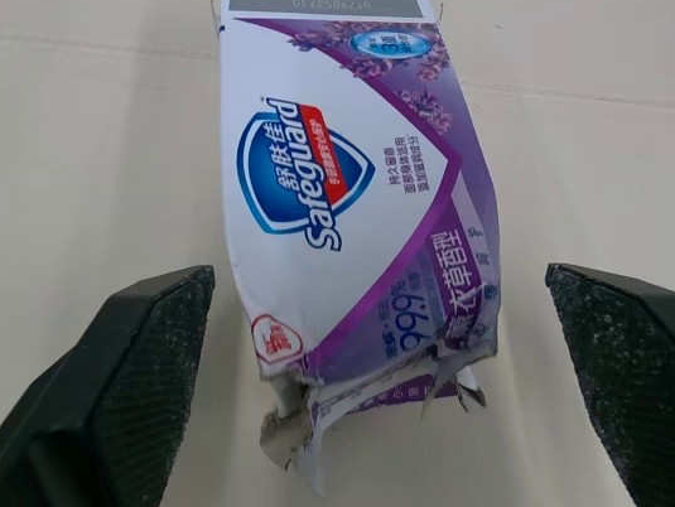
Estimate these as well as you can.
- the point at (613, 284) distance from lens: 82 millimetres
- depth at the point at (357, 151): 103 millimetres
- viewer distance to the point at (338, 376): 84 millimetres
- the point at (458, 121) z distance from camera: 112 millimetres
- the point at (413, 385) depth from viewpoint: 96 millimetres
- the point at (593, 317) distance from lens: 85 millimetres
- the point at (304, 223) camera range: 94 millimetres
